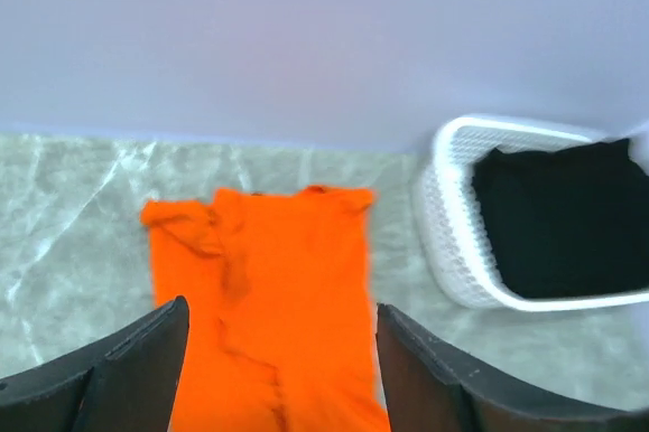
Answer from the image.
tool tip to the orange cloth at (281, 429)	281 millimeters.
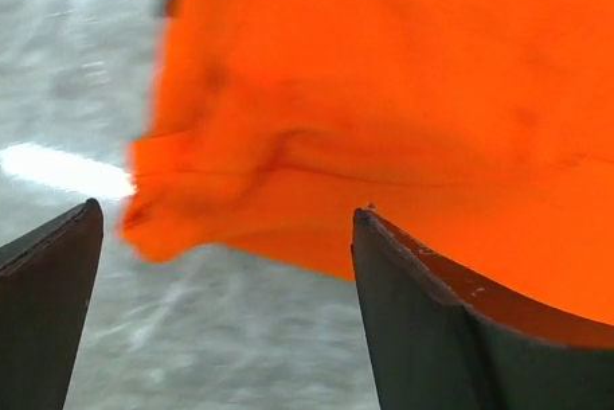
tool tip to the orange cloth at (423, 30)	161 millimeters.
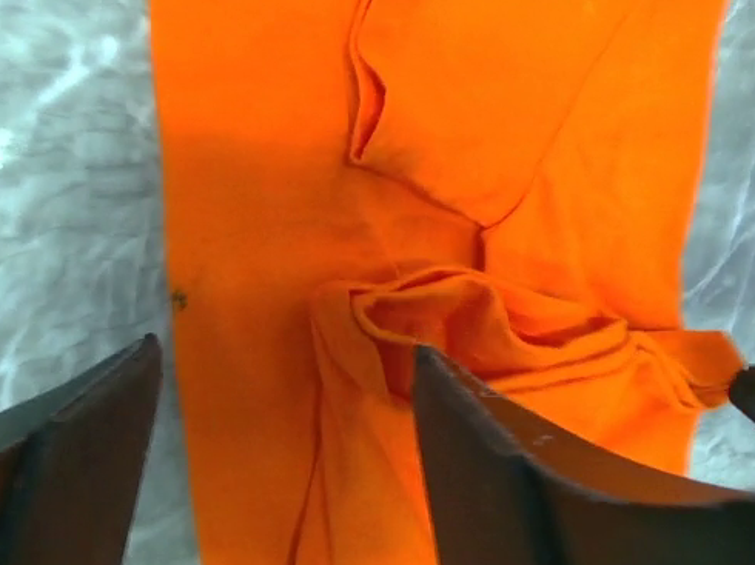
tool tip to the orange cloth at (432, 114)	96 millimeters.
